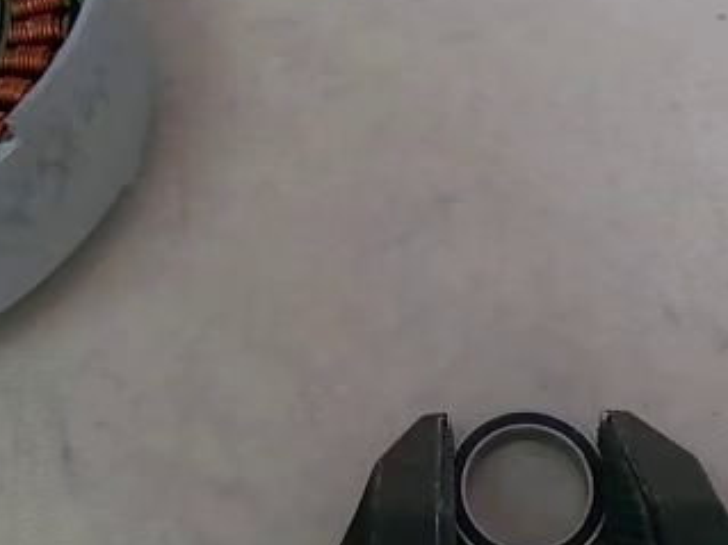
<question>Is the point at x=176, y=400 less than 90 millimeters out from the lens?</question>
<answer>no</answer>
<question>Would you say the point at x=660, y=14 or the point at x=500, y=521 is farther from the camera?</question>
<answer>The more distant is the point at x=660, y=14.</answer>
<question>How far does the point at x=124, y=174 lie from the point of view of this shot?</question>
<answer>I'd estimate 132 millimeters.</answer>
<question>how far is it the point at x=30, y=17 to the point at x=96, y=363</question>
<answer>I'd say 52 millimeters.</answer>
